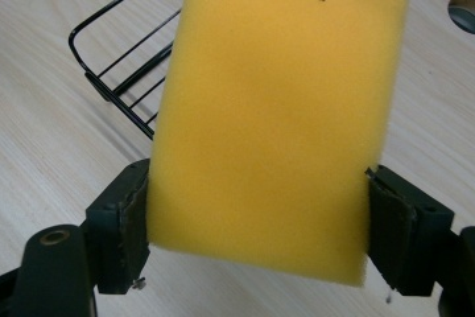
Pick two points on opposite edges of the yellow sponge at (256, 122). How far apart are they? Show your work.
Actual span ≈ 7.0 cm
Edge pixels: (161, 107), (382, 143)
Span in pixels = √((382 - 161)² + (143 - 107)²) = 224 px
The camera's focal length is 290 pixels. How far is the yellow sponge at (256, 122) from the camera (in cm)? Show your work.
Depth = focal length × actual span / span in pixels = 290 × 7.0 / 224 = 9.1 cm
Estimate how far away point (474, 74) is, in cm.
25.1
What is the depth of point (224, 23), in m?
0.089
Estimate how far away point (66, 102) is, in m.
0.237
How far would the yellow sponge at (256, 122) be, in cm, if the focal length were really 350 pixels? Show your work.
Depth = focal length × actual span / span in pixels = 350 × 7.0 / 224 = 10.9 cm
